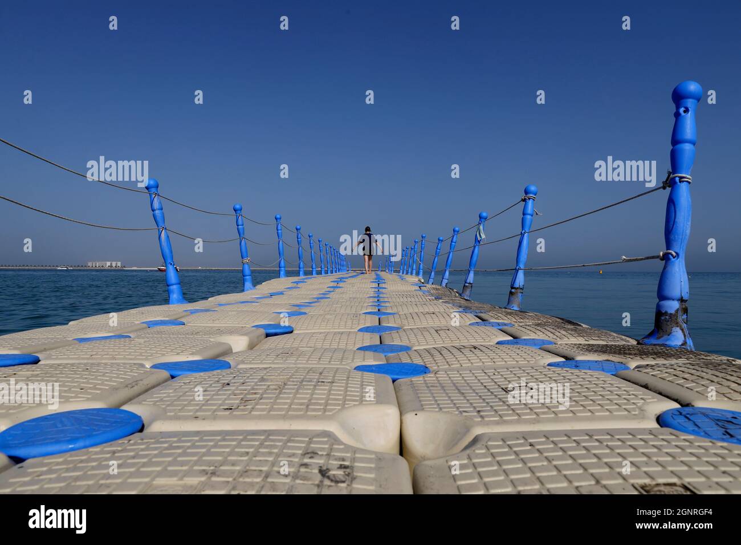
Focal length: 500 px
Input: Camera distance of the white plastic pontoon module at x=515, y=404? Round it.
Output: About 0.9 m.
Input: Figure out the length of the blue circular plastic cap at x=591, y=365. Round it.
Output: About 0.2 m.
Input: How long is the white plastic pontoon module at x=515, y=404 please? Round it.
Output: About 0.5 m.
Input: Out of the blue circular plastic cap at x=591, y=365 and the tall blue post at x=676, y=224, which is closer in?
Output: The blue circular plastic cap.
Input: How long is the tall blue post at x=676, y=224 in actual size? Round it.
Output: About 0.8 m.
